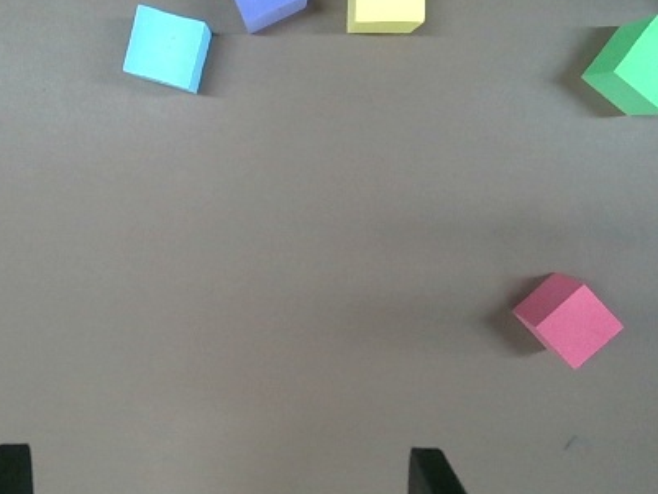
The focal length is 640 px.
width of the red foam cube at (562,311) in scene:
79 millimetres
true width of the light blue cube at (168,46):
67 millimetres
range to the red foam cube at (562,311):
591 millimetres
